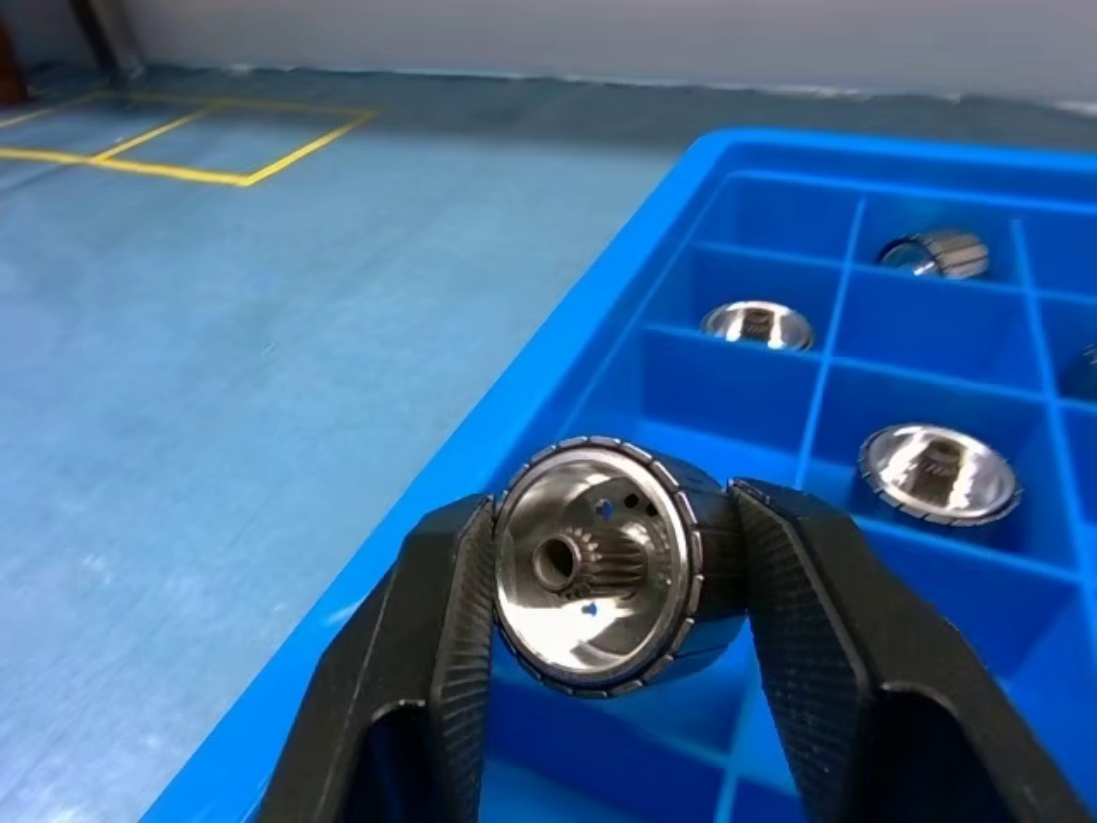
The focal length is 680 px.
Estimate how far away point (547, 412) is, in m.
0.149
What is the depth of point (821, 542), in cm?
7.7
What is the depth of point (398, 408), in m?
0.259
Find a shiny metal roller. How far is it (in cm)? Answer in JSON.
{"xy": [619, 573], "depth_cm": 9.6}
